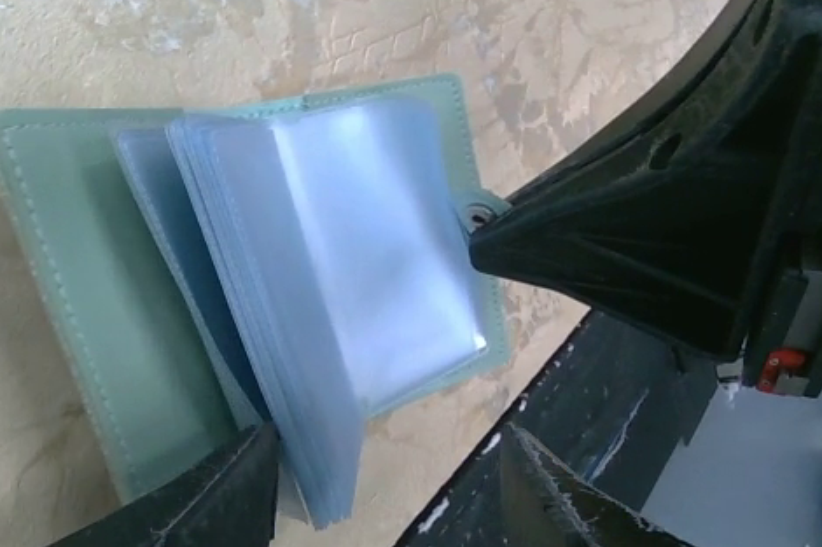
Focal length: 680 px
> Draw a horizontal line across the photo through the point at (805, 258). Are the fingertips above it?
No.
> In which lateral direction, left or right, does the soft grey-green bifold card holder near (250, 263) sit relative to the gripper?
Left.
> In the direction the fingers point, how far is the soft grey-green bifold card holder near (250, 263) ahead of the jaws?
About 2.4 cm.
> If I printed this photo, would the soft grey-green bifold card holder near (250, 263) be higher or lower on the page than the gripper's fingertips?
Higher.
